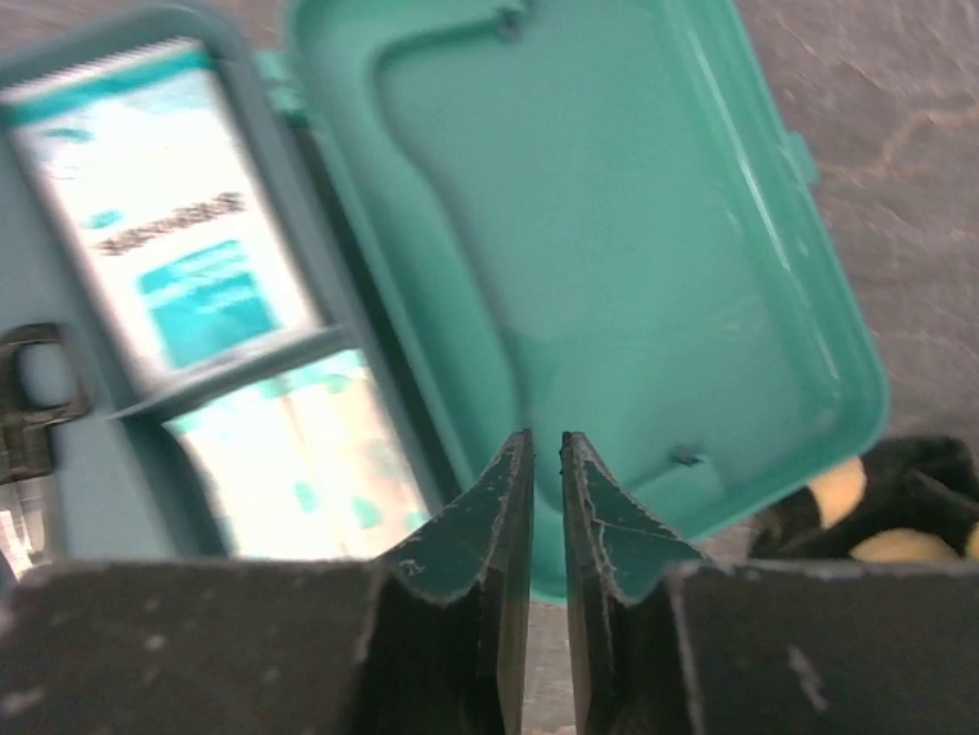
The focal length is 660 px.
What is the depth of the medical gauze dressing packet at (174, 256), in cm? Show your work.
True size ~ 10.0 cm
Edges: (94, 61), (219, 366)
Size in pixels = sqrt((219 - 94)**2 + (366 - 61)**2) = 330 px
Depth = focal length * true size / size in pixels = 660 * 10.0 / 330 = 20.0 cm
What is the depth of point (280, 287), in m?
0.204
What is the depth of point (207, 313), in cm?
20.2
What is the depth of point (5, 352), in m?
0.204
